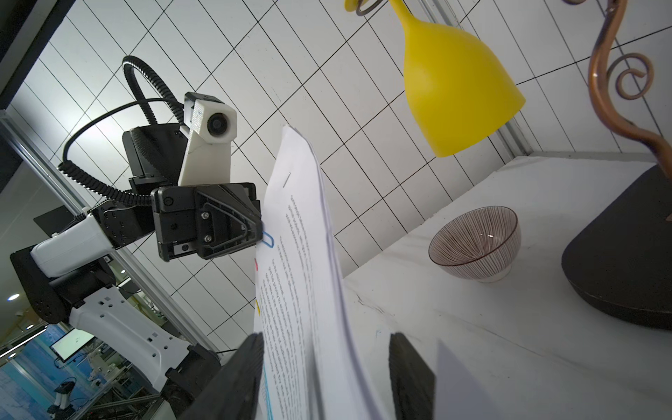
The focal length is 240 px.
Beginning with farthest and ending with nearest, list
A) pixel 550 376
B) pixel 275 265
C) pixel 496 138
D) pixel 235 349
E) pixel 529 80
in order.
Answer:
pixel 235 349
pixel 496 138
pixel 529 80
pixel 550 376
pixel 275 265

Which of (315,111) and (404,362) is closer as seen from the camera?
(404,362)

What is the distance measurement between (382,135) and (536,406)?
521mm

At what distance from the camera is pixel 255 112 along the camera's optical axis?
0.612 metres

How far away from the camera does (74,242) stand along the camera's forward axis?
0.347 m

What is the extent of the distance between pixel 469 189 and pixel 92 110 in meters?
1.026

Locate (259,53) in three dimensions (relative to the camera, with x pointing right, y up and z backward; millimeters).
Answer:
(-166, 362, -582)

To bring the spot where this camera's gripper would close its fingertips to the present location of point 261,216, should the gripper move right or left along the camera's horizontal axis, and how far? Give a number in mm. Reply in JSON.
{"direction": "left", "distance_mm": 56}

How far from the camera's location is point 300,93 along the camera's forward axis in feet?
1.947

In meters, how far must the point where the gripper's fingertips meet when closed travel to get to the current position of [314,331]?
0.012

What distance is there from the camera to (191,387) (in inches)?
15.41

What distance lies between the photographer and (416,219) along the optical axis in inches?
24.77

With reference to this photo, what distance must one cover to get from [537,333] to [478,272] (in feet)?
0.244

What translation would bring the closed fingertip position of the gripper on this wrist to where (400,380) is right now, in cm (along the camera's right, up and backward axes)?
(2.6, -0.6, 1.2)

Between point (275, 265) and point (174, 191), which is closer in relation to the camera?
point (275, 265)

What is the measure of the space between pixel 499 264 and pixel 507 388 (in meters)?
0.121

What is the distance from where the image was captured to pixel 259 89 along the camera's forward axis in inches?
23.61

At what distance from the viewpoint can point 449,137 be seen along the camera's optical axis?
22.4 centimetres

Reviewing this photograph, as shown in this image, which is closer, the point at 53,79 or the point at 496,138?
the point at 496,138

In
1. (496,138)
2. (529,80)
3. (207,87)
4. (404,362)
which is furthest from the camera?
(207,87)

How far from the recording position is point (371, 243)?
25.85 inches

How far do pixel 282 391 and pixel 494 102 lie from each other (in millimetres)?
253

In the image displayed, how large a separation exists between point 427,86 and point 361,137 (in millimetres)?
389

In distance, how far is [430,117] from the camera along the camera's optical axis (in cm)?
22.9

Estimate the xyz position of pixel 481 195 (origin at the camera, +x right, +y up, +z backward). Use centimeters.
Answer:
(32.1, 2.8, -48.6)

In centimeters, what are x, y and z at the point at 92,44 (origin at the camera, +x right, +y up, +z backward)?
(-60.8, 40.1, -61.1)

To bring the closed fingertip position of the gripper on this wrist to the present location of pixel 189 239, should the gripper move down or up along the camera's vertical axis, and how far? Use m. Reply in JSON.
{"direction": "up", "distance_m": 0.023}
